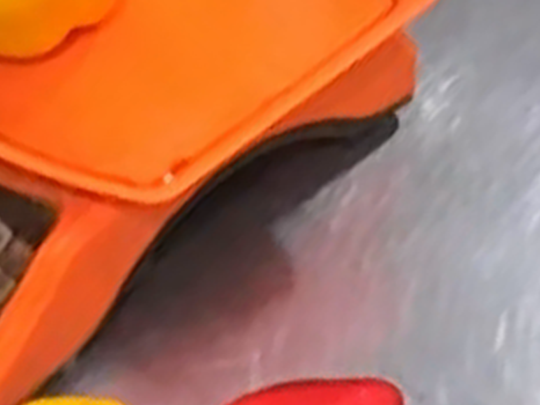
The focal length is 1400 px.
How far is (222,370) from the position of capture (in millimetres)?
672

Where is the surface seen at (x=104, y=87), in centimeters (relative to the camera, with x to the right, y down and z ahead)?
(-7.5, -5.2, 63.4)

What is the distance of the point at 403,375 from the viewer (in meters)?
0.67

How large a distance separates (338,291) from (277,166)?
0.277 ft

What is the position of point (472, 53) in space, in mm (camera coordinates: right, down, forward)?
(113, -84, 796)

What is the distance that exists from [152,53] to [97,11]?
43 mm

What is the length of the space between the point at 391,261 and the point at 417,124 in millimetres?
92

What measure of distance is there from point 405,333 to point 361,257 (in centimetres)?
4.8

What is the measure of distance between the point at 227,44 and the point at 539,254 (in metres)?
0.20

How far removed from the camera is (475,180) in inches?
29.13

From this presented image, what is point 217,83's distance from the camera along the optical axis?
0.62 metres

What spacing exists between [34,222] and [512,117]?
0.918 feet

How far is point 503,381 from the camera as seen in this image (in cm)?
66.9

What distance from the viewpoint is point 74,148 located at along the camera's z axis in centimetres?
61.5

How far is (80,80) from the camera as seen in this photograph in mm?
637

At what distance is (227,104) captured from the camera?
2.021ft

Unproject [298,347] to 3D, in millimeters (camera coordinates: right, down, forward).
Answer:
(13, 69, 678)

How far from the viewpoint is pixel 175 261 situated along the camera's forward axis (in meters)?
0.72
